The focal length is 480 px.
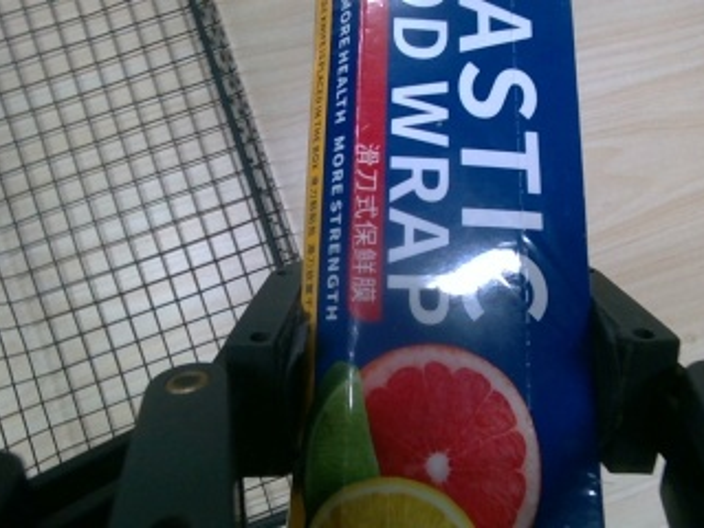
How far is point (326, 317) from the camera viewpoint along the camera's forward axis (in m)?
0.08

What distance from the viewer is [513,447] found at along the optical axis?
7.4 cm

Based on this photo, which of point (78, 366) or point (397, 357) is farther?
point (78, 366)

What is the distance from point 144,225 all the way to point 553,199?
0.22 metres

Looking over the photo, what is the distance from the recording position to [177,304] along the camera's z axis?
25.4 cm

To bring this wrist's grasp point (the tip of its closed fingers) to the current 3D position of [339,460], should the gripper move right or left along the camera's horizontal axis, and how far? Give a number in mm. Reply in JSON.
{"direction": "left", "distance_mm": 19}

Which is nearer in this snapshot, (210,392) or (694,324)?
(210,392)

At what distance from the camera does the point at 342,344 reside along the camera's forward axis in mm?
79

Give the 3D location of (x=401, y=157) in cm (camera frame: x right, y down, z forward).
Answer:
(0.9, -1.9, 8.5)

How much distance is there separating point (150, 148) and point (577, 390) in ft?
0.80

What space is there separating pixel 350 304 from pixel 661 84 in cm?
25.9

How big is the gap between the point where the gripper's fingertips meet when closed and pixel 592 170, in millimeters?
184

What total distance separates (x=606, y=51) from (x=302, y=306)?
0.25 meters

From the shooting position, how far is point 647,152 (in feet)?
0.81

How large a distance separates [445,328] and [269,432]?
3.3 cm

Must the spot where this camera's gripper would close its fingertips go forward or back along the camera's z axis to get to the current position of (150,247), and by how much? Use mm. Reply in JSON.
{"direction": "forward", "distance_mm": 142}

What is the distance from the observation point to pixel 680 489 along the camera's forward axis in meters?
0.06

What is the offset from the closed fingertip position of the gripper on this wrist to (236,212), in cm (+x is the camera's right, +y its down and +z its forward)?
(-7.7, -3.5, 14.2)

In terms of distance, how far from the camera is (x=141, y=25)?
257 mm

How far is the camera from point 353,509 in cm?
7.2

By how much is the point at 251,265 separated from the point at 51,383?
11.8cm

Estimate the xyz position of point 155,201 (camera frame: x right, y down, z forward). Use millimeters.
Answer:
(-102, -33, 255)

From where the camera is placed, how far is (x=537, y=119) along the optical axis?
0.09 meters

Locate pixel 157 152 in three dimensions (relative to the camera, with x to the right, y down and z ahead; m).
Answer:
(-0.101, -0.058, 0.256)
